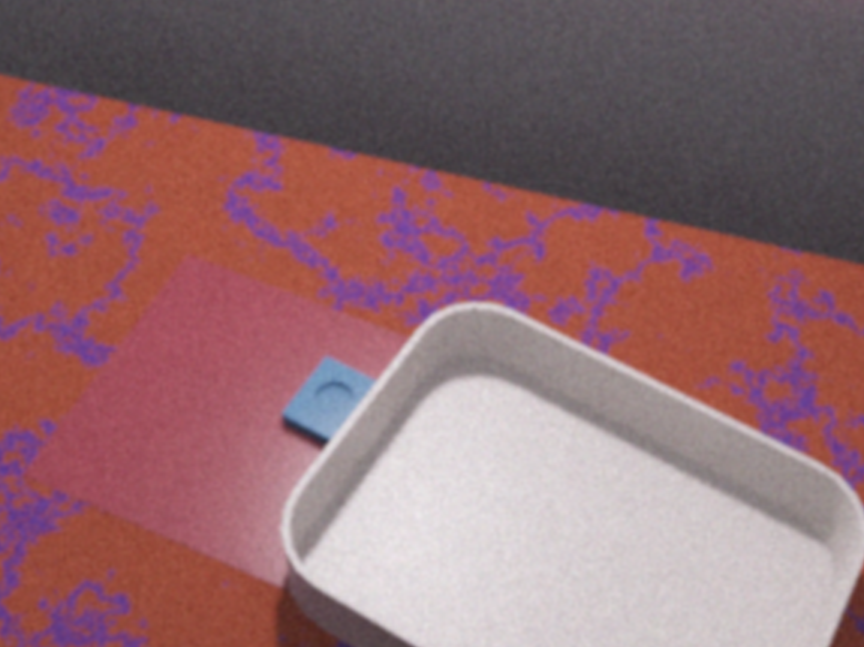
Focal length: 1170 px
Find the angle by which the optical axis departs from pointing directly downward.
37°
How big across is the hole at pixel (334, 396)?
3 cm
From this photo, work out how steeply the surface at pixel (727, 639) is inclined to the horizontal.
0°
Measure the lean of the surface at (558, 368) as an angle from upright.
0°
